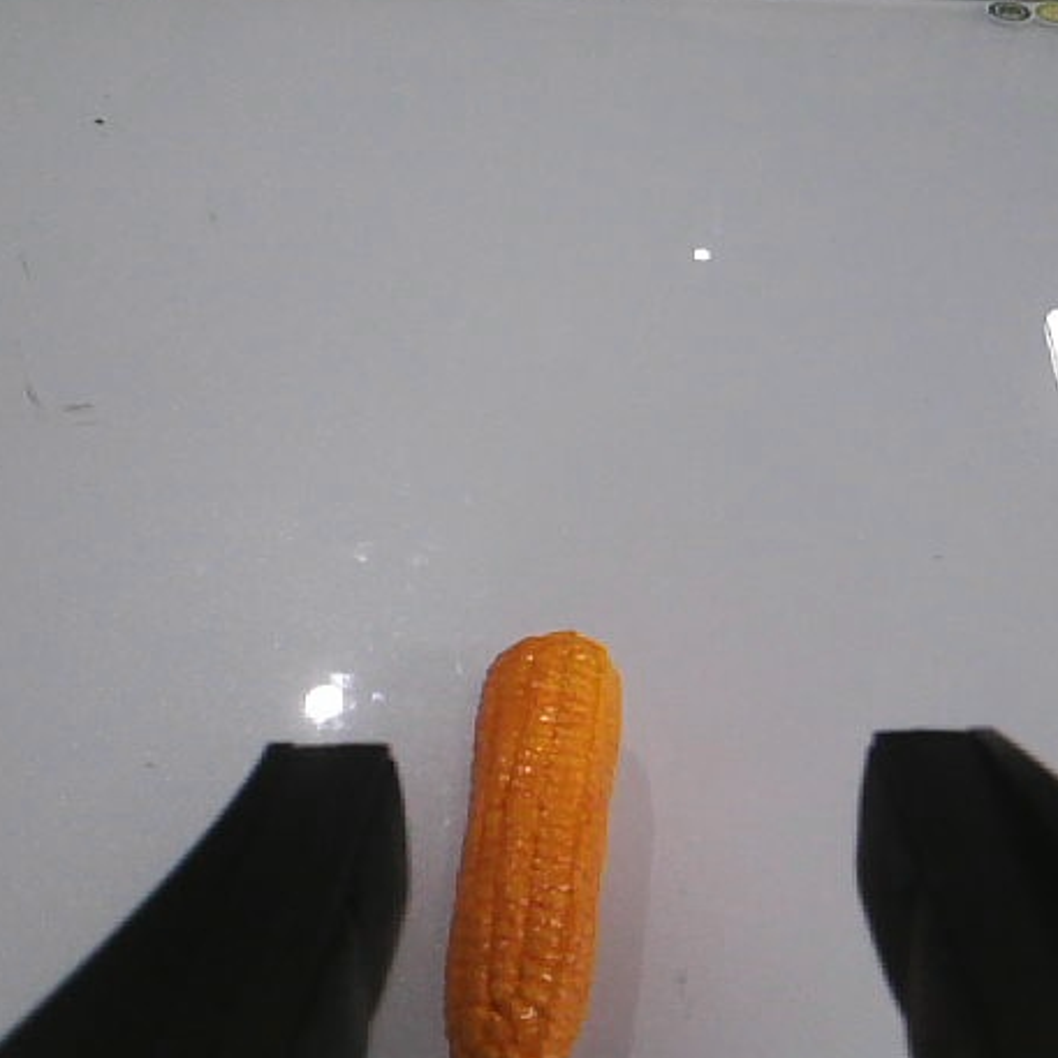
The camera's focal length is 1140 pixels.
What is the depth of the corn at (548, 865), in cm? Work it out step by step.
Physical size ~ 3.9 cm
Opposite edges: (463, 856), (601, 872)
Size in pixels = sqrt((601 - 463)**2 + (872 - 856)**2) = 139 px
Distance = focal length * physical size / size in pixels = 1140 * 3.9 / 139 = 32.0 cm
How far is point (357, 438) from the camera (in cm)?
46.6
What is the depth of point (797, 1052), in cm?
31.9
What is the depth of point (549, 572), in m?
0.425
